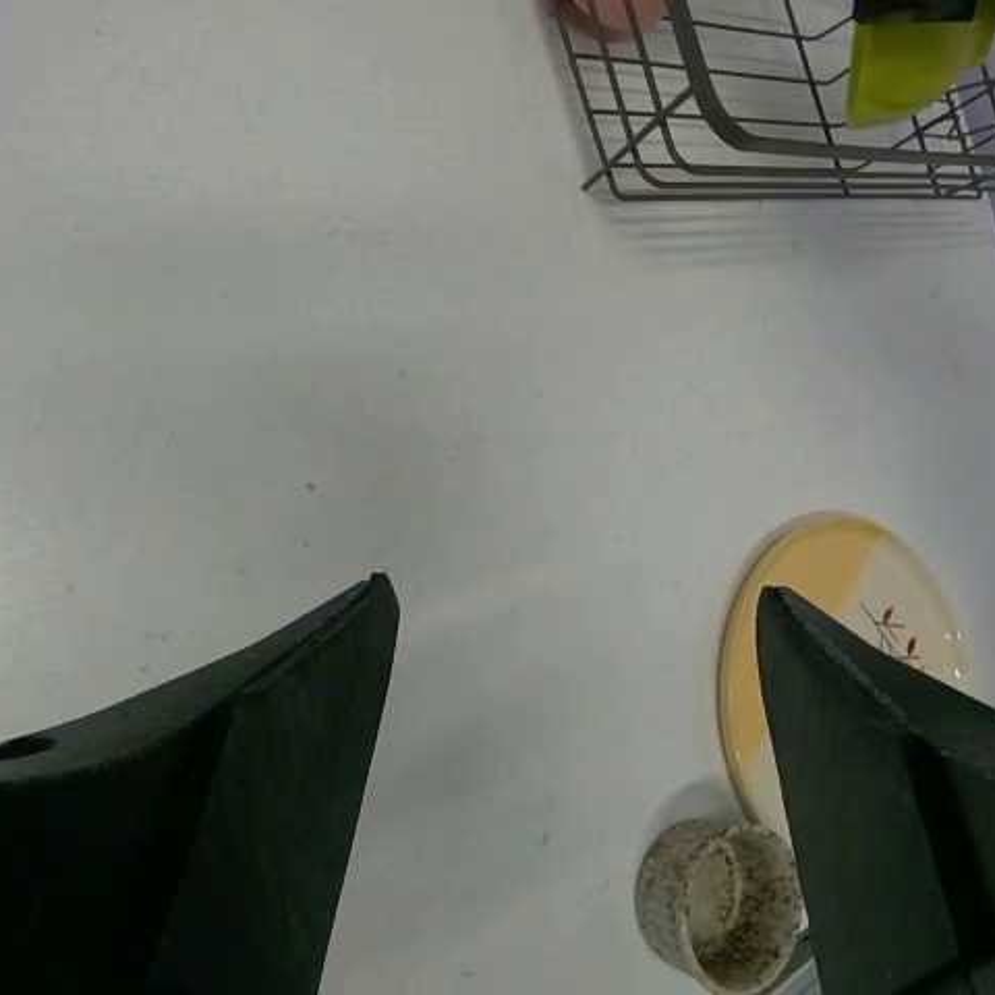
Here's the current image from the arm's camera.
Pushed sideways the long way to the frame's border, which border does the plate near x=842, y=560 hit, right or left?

left

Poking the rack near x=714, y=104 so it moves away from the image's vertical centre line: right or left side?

left

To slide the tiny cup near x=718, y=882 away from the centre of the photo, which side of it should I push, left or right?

left

